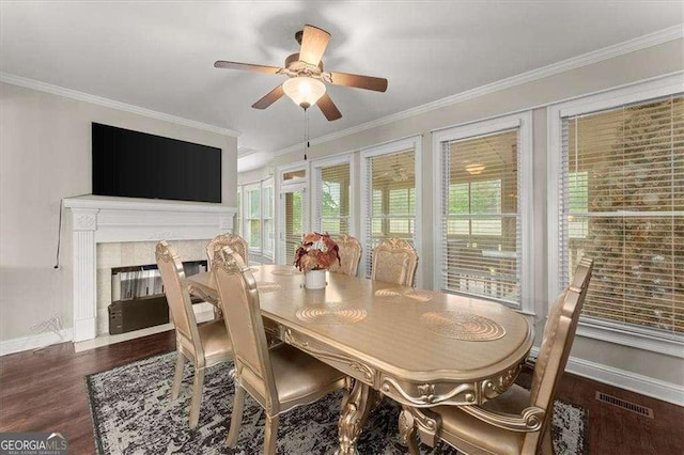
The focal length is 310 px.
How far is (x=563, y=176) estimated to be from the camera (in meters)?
2.71

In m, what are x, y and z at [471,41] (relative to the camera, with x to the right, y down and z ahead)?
(0.97, -1.39, 2.32)

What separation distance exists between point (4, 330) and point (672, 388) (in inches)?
220

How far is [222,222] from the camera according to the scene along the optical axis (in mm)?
4496

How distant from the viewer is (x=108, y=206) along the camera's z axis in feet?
11.3

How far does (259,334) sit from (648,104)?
125 inches

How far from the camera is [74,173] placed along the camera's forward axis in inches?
130

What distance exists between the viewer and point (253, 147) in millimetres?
5543

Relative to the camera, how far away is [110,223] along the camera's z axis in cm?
350

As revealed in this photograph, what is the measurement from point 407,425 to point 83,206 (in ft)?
12.2

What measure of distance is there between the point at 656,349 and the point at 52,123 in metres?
5.68

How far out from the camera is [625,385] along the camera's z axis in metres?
2.38

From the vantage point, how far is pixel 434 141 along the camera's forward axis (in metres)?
3.55

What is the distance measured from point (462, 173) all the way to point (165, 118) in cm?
368

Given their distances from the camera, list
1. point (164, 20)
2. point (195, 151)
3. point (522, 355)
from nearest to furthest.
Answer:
point (522, 355) → point (164, 20) → point (195, 151)

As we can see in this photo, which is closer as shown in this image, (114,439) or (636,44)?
(114,439)

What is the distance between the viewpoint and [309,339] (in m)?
1.46

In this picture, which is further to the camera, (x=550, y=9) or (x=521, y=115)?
(x=521, y=115)

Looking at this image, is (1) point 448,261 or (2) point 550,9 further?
(1) point 448,261

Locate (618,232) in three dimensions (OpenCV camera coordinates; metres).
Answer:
(2.19, 0.04, 2.47)

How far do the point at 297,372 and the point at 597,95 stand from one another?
3071 millimetres

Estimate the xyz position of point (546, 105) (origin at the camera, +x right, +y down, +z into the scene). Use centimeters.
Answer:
(182, -109, 276)

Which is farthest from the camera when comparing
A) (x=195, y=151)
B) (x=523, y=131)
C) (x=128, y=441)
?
(x=195, y=151)
